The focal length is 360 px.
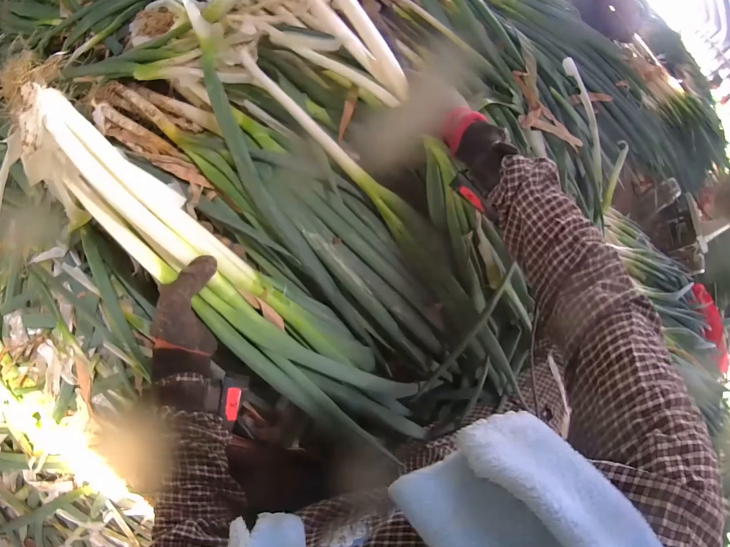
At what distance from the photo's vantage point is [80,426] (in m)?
0.490

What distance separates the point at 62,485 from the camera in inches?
18.36

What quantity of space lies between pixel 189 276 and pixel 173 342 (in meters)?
0.071

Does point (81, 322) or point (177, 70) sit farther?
point (81, 322)

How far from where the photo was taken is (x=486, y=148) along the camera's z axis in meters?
0.356

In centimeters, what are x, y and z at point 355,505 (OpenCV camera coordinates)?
(0.1, 23.7, 31.3)

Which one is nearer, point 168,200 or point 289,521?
point 289,521

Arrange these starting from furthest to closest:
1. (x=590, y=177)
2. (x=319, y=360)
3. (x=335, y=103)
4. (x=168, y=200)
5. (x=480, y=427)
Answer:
(x=590, y=177) → (x=335, y=103) → (x=319, y=360) → (x=168, y=200) → (x=480, y=427)

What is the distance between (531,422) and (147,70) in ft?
2.178

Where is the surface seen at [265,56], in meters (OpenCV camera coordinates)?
(-0.141, -0.347, 0.480)

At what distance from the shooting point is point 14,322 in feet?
1.457

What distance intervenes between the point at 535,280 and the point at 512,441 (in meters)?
0.189

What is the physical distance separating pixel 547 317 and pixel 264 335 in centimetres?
29.9

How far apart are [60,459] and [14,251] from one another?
0.464m

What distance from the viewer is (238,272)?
366 millimetres

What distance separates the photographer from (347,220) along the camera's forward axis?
48.4 centimetres

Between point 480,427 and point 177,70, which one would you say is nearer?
point 480,427

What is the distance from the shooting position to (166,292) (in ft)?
1.054

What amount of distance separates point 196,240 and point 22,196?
587mm

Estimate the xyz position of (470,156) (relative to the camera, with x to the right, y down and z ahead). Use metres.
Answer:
(0.119, -0.125, 0.367)

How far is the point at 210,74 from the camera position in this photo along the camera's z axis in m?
0.408

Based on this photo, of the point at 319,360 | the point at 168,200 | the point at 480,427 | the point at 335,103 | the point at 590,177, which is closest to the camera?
the point at 480,427

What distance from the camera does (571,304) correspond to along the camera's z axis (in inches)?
10.61
